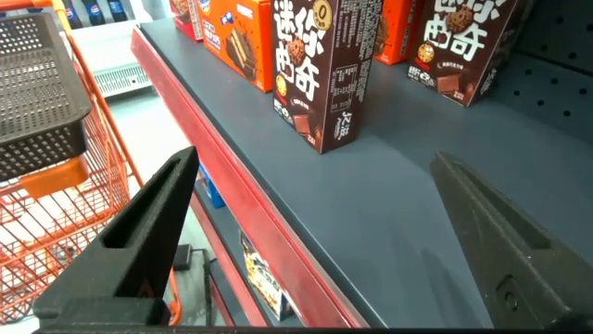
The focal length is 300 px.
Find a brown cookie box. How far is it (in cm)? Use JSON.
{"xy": [319, 75], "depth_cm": 26.9}
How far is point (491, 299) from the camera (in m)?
0.087
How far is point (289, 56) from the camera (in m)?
0.292
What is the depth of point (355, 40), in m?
0.252
